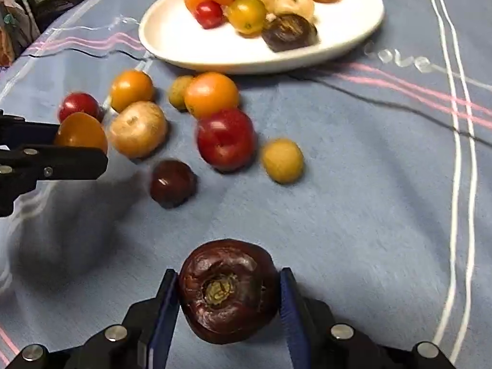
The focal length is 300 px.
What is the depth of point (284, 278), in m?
0.11
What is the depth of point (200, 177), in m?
0.20
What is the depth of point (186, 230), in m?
0.18
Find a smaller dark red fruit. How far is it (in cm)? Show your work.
Location: (174, 182)
Opposite edges: (152, 198), (189, 167)
Apparent span = √((189 - 152)² + (198 - 167)²) = 48 px
True span ≈ 3.0 cm
Depth = focal length · true span / apparent span = 300 · 3.0 / 48 = 18.8 cm
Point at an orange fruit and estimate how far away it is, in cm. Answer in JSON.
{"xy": [211, 93], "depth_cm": 19.6}
